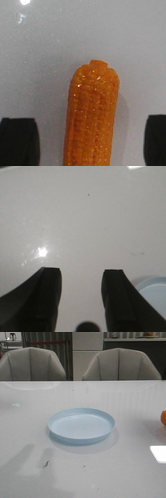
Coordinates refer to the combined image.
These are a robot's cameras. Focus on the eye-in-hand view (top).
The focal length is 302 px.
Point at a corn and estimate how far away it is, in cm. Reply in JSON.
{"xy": [90, 131], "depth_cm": 25.4}
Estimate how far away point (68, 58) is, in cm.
31.5
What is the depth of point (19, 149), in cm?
9.3
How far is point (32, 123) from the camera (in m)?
0.11
